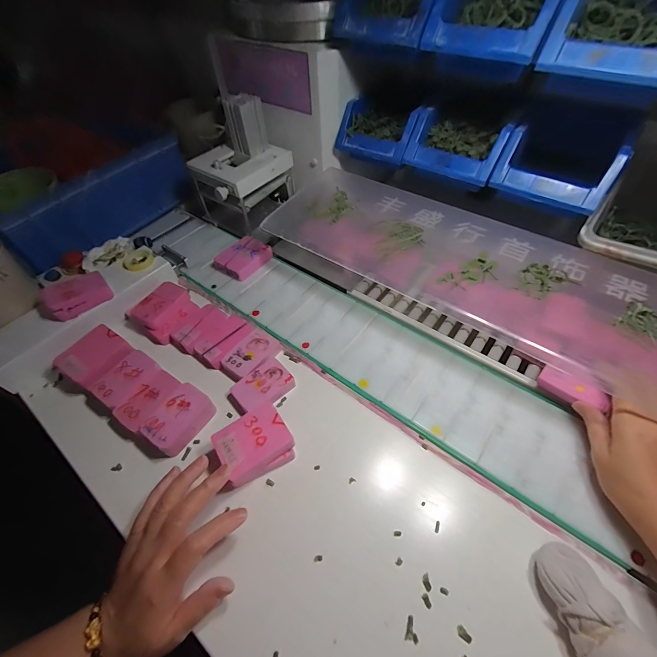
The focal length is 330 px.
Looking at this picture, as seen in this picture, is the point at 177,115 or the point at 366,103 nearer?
the point at 366,103

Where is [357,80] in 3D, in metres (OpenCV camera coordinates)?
(0.046, -0.400, 0.532)

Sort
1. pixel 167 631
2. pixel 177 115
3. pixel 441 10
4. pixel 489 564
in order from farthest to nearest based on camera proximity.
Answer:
pixel 177 115
pixel 441 10
pixel 489 564
pixel 167 631

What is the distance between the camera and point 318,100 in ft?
1.636

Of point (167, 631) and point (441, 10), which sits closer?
point (167, 631)

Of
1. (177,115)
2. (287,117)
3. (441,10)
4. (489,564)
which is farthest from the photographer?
(177,115)

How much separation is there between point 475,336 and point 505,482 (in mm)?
189

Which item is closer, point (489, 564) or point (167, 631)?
point (167, 631)

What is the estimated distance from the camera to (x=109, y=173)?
0.555 m

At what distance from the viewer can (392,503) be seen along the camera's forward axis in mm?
326

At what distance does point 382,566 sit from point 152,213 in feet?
2.250

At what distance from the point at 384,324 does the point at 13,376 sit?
483mm

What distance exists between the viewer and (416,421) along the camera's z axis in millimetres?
374

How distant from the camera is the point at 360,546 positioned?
0.308m

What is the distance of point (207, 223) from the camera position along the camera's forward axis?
62.5cm

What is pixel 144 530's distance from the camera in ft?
0.949

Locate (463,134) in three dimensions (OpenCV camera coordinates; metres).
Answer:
(0.189, -0.271, 0.461)

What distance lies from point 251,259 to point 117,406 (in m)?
0.277

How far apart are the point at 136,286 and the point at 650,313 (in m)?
0.620

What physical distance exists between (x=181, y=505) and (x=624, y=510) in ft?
1.243

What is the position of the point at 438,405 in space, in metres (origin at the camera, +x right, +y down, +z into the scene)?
(0.128, 0.090, 0.383)

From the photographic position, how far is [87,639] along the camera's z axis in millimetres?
262

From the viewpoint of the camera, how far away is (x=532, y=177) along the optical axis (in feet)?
1.329
